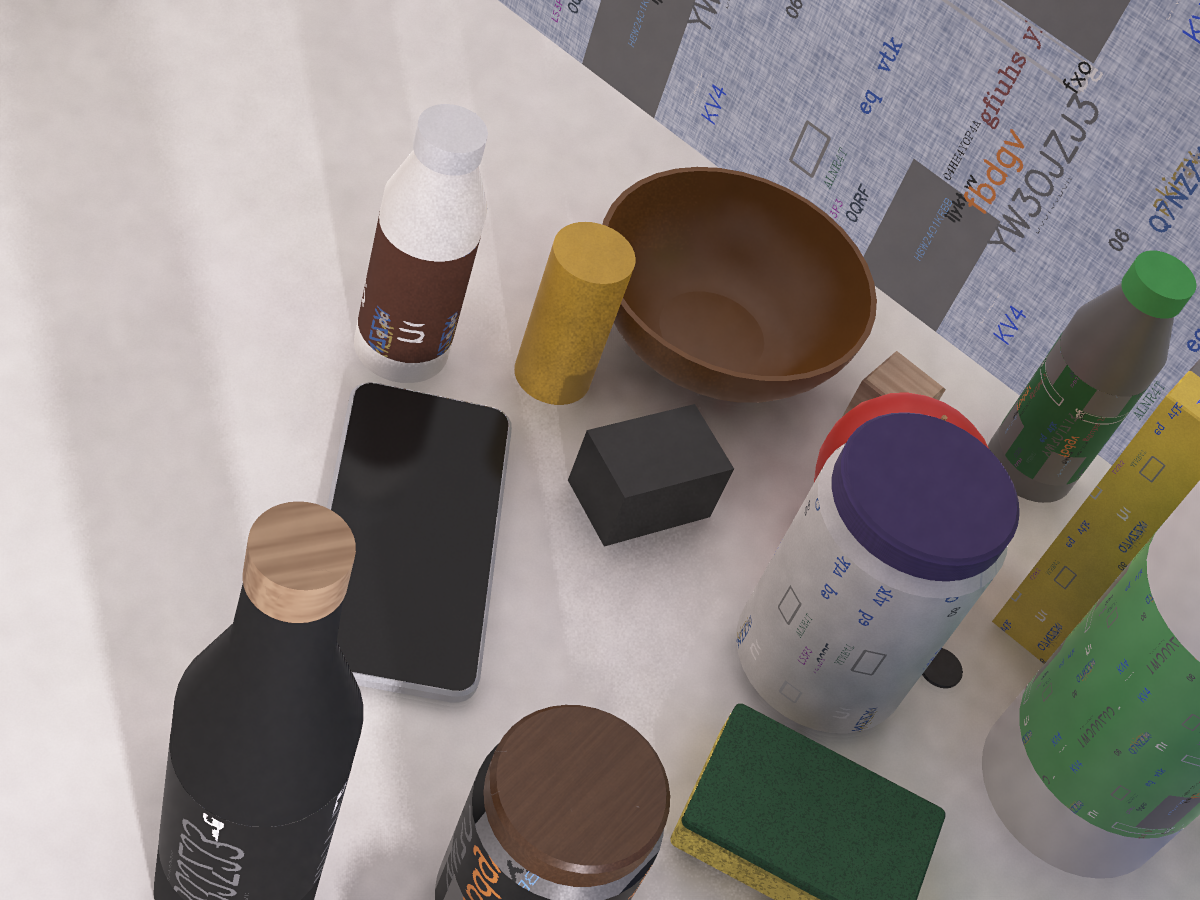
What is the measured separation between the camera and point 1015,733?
756mm

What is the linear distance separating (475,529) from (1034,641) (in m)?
0.267

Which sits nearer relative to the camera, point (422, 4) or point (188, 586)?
point (188, 586)

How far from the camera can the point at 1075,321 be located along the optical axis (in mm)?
827

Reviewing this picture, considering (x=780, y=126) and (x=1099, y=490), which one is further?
(x=780, y=126)

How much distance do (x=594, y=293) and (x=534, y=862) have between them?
0.946 ft

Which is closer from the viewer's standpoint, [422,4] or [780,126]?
[422,4]

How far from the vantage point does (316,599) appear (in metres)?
0.488

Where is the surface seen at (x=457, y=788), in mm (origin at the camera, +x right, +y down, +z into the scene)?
(-58, 138, 715)

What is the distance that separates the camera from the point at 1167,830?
2.395 ft

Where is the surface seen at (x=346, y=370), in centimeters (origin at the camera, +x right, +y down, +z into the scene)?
(-12.0, -3.8, 83.4)

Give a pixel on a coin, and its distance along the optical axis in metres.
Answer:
(944, 670), 0.809 metres

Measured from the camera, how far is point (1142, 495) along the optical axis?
73.8 centimetres

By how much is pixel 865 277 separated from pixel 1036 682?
237mm

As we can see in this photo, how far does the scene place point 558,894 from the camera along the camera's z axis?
0.604 m

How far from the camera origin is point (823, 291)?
911mm

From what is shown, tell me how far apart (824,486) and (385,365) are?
23.5cm

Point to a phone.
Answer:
(419, 537)

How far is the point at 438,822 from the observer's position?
704 millimetres
